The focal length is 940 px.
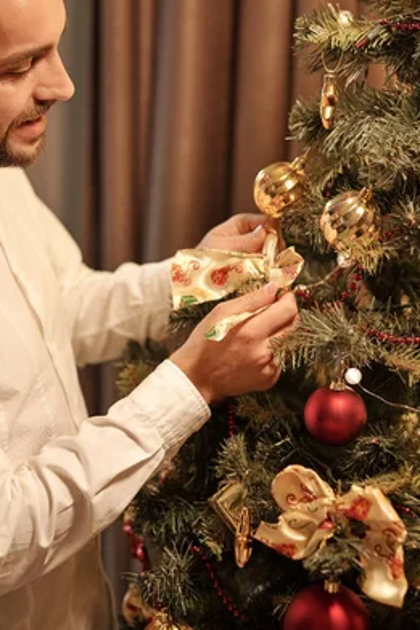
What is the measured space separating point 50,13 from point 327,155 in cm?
38

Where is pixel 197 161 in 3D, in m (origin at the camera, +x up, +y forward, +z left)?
(0.27, 1.62, 0.02)

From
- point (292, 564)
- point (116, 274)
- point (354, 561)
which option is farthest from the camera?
point (116, 274)

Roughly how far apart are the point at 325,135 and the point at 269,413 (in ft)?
1.12

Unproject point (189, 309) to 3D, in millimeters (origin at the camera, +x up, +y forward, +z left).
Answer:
(8, 1241, 28)

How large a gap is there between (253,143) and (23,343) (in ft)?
1.91

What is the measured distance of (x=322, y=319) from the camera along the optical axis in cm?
102

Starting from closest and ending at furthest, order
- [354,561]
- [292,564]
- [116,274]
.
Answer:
1. [354,561]
2. [292,564]
3. [116,274]

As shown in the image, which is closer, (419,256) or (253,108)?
(419,256)

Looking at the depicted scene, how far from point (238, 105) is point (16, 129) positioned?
51 centimetres

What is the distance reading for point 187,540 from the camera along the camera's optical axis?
1.18m

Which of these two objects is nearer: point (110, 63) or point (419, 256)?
point (419, 256)

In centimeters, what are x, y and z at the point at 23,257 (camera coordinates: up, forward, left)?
(8, 134, 27)

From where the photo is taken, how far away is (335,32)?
1.06 metres

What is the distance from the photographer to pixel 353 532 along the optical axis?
38.7 inches

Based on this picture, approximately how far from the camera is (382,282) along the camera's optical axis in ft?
3.79

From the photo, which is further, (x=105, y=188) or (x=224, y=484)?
(x=105, y=188)

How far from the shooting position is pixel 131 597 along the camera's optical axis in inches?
52.2

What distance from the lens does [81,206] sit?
5.96 ft

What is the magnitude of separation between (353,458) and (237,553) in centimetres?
17

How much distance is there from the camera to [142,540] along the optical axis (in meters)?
1.42

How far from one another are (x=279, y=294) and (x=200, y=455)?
0.27 m

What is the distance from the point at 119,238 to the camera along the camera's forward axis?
1.74 m
